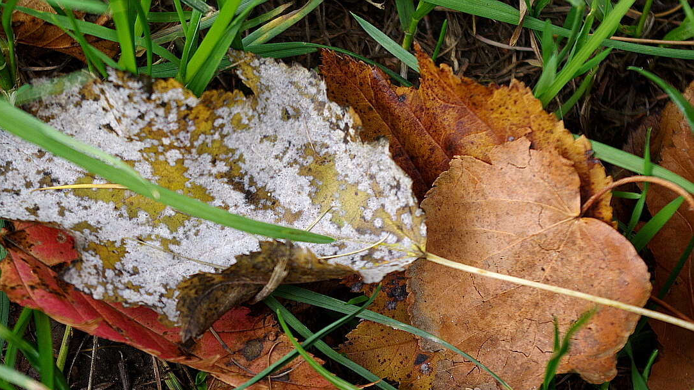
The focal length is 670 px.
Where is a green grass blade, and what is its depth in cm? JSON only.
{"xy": [374, 318], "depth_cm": 11.5}
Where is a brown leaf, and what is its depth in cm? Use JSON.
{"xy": [455, 120], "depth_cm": 11.1}
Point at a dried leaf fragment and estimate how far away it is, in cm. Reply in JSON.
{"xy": [205, 165], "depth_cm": 10.5}
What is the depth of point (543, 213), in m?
0.10
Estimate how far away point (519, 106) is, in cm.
10.7
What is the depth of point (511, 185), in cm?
10.6
